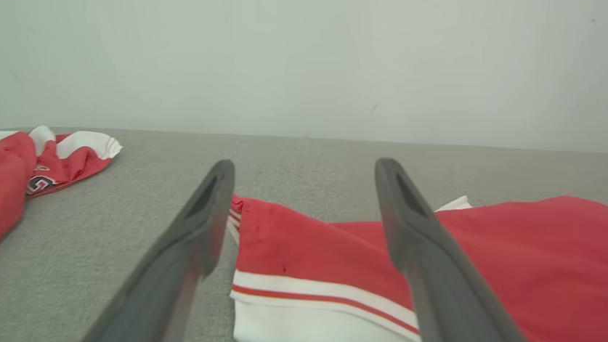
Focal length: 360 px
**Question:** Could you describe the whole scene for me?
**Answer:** A pair of dark grey gripper fingers points into the view over a grey surface. A red cloth with white bands lies in the middle and to the right, and another red and white piece is bunched up at the left edge. Behind it all is a plain, pale wall.

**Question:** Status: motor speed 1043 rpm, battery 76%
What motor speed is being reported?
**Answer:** 1043 rpm

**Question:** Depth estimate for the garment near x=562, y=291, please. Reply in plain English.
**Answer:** In this image, the depth of the garment near x=562, y=291 is roughly 0.231 m.

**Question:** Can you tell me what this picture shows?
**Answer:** Two gripper fingers reach toward red and white fabric spread on a grey surface in front of a pale wall.

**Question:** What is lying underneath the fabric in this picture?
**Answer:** The fabric is lying on a flat grey surface.

